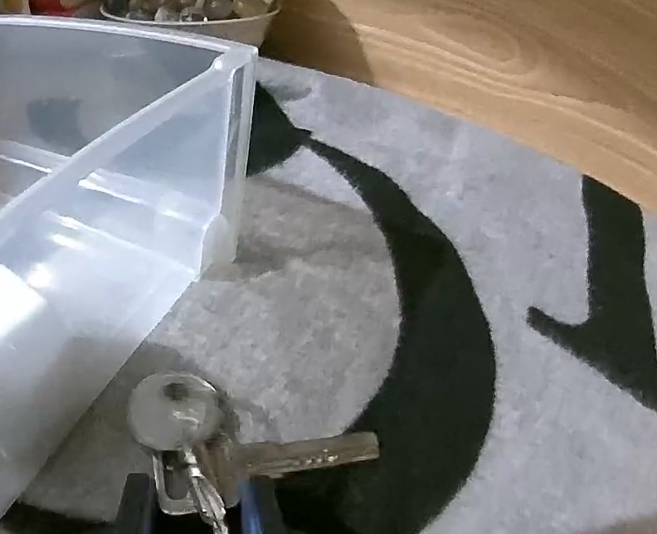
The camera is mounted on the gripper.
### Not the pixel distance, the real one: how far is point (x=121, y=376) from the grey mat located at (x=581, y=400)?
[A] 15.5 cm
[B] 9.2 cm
A

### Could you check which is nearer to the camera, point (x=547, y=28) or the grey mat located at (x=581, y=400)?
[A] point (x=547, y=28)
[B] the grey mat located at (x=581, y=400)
B

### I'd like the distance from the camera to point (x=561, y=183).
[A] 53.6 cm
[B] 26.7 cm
B

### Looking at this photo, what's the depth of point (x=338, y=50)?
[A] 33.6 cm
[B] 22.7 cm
A

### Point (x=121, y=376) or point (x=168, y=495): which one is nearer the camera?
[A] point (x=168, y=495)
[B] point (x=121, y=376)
A

